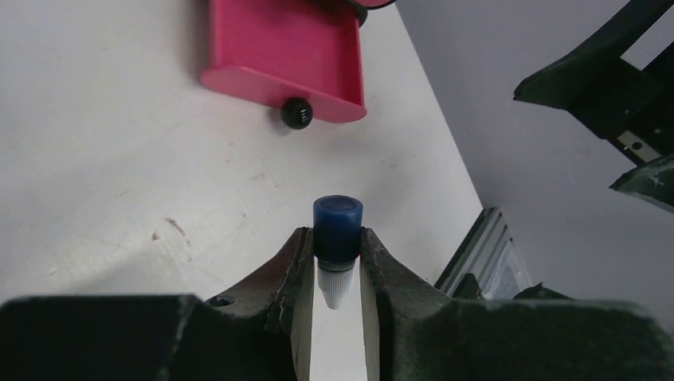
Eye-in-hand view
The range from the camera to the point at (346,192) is 0.388 meters.
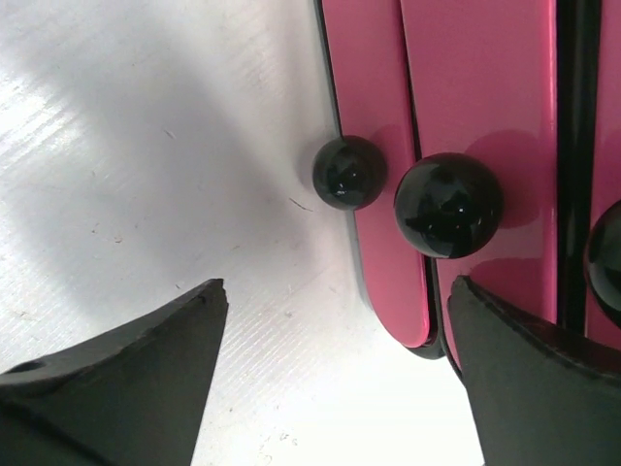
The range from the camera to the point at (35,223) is 0.162 meters.
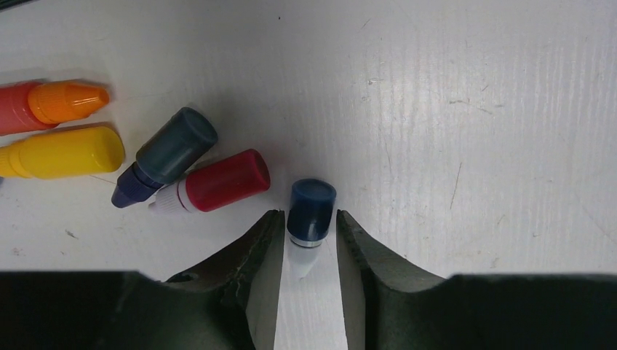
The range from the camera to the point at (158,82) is 0.143 meters.
